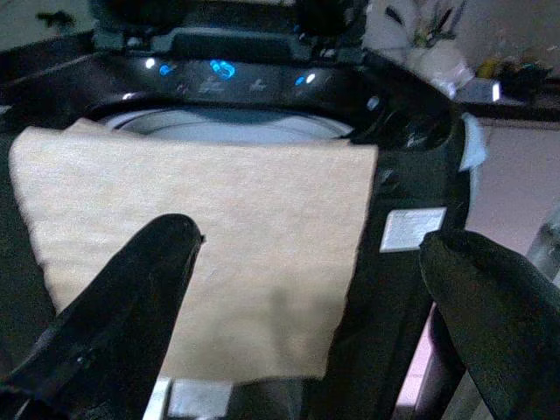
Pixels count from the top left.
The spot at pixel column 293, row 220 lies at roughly 0.337 metres from the camera.
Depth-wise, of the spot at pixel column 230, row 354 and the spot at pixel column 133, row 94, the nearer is the spot at pixel column 230, row 354.
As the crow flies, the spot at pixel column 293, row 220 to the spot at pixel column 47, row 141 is 0.217 metres.
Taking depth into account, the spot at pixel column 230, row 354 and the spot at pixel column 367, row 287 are 0.171 metres apart.
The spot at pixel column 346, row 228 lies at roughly 0.349 metres from the camera.
